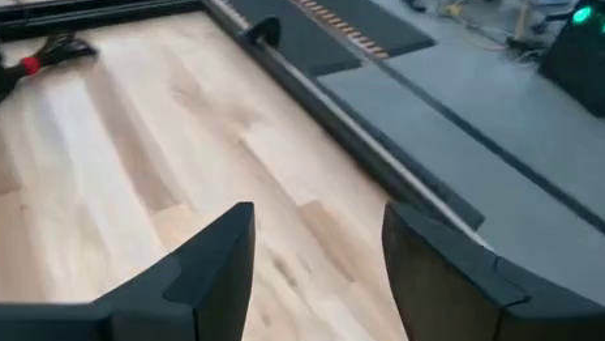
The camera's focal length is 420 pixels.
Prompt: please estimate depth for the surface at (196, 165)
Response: 45.2cm.

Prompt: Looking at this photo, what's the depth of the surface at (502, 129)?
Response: 214.3cm.

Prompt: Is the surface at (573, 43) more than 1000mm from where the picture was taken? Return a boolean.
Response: True

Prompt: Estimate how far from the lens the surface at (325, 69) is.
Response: 232.6cm.

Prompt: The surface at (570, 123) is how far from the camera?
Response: 227.2cm.

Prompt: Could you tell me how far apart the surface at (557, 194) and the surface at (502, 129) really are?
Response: 42.2cm.

